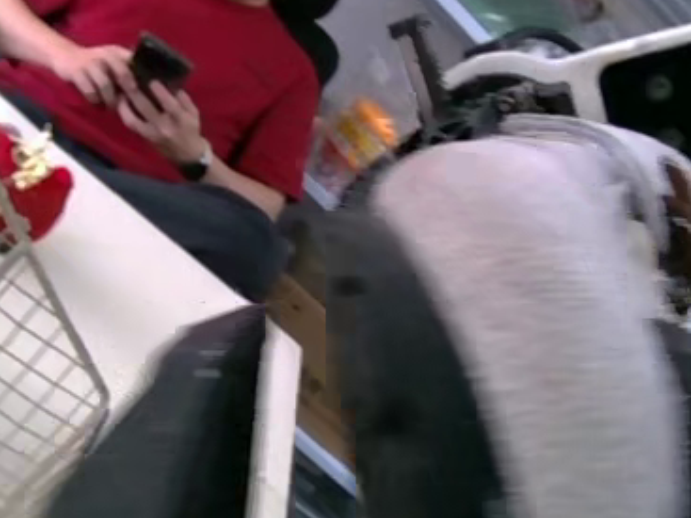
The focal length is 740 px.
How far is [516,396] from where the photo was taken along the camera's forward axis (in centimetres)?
6.5

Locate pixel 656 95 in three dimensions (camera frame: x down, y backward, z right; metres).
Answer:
(-0.054, -0.240, 0.102)

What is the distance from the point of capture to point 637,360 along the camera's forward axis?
0.07m

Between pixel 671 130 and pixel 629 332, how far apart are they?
19.9 cm

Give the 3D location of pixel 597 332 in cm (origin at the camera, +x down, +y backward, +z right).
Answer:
(0.7, -6.7, 2.3)

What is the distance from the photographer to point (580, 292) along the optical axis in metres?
0.07

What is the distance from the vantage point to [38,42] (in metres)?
1.10

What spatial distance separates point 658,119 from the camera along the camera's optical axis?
244 mm

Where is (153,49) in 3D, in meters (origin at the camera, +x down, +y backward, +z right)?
(-0.272, -0.971, -0.249)

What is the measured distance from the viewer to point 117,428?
7.1cm

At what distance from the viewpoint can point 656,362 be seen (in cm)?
6.7

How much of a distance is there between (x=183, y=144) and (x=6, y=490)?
77.9 centimetres

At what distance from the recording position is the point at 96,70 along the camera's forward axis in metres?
1.04

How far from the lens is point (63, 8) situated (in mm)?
1233
